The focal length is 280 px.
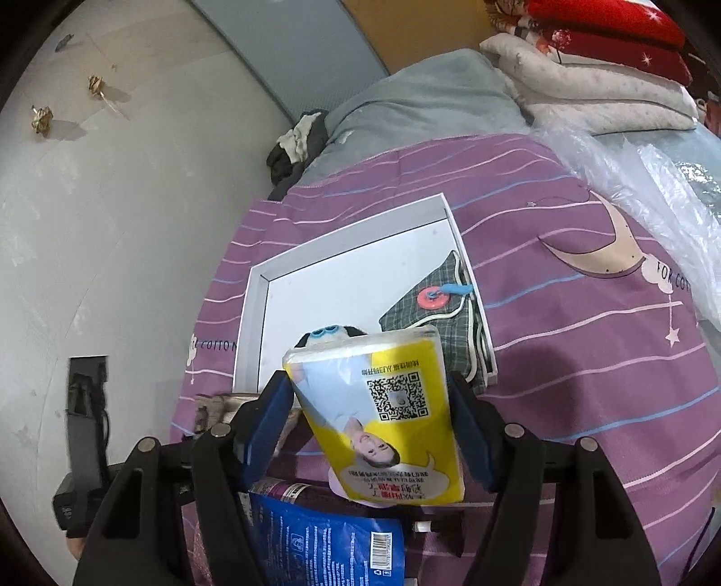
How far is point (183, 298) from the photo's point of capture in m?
0.503

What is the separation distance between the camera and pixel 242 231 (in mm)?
488

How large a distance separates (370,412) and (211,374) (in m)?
0.297

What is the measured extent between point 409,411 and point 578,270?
0.196 m

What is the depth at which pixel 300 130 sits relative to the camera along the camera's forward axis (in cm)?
77.9

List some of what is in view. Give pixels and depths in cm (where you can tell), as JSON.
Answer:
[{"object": "wall", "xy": [112, 203]}, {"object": "tray", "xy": [252, 324], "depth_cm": 32.8}, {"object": "blue packet", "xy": [324, 541]}, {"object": "yellow tissue pack", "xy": [383, 405], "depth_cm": 9.9}]

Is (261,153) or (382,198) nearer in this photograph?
(382,198)

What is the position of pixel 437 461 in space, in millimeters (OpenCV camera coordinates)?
(29, 65, 98)

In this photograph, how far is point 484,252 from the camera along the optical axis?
0.812 ft

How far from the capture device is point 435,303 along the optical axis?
19.7 cm

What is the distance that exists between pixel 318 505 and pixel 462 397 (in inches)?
5.63

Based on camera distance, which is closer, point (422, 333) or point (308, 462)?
point (422, 333)

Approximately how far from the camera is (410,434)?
3.87 inches

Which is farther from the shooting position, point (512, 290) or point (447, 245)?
point (447, 245)

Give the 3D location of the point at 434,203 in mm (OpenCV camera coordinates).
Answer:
(72, -105, 275)

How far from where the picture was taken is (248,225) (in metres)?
0.495

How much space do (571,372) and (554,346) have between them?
0.026m

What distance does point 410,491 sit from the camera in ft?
0.344
